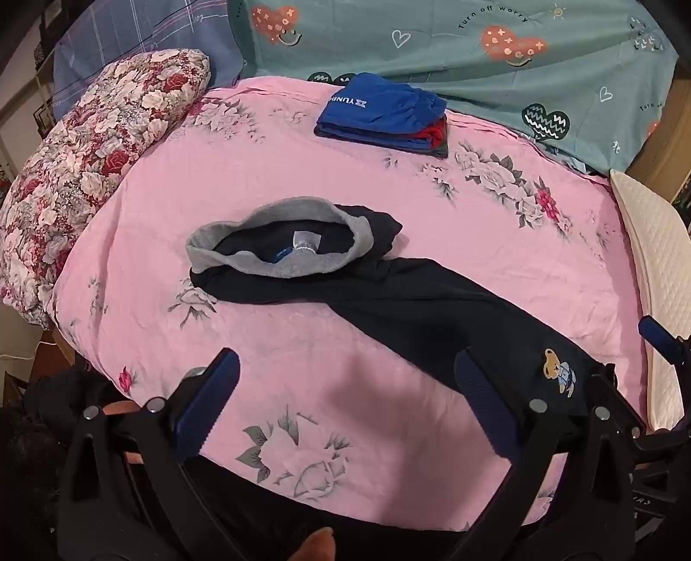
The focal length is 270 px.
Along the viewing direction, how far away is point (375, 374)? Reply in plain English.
Around 25.9 centimetres.
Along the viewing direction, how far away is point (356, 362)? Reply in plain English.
Around 26.5 centimetres.
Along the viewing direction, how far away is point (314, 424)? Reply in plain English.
Around 22.9 centimetres.
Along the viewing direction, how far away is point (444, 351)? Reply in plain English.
Around 25.9 centimetres.
